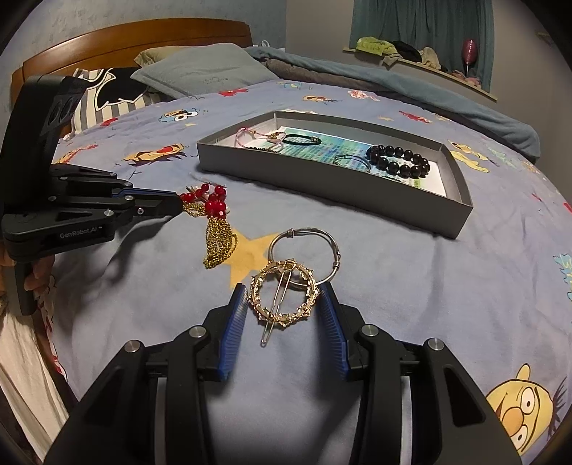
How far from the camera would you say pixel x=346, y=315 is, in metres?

about 0.088 m

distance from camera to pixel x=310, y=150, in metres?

about 0.289 m

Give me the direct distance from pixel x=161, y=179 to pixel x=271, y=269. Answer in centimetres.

about 18.0 cm

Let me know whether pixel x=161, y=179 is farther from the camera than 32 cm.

no

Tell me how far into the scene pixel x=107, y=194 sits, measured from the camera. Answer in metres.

about 0.147 m

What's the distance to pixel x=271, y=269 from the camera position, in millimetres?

about 135 mm

